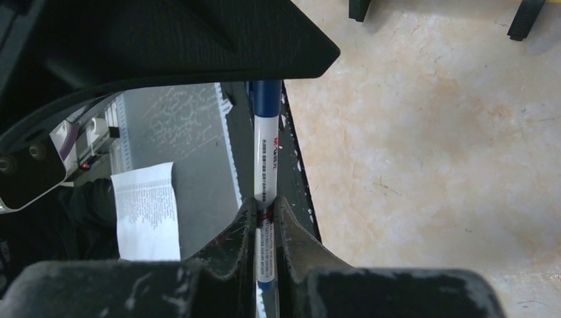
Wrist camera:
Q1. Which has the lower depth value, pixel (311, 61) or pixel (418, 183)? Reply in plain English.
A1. Between pixel (311, 61) and pixel (418, 183), the one more in the foreground is pixel (311, 61).

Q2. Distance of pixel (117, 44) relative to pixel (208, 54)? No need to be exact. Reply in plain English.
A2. The 3D distance between pixel (208, 54) and pixel (117, 44) comes to 3 centimeters.

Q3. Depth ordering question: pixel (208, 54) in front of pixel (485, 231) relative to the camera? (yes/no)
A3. yes

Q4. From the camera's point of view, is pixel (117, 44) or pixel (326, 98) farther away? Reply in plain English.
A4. Checking pixel (326, 98) against pixel (117, 44), the farther from the camera turns out to be pixel (326, 98).

